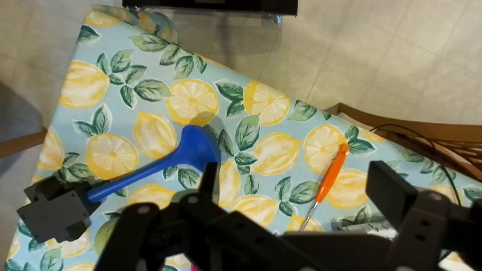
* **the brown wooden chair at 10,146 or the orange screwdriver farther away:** brown wooden chair
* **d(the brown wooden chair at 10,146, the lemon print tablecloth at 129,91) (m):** 0.810
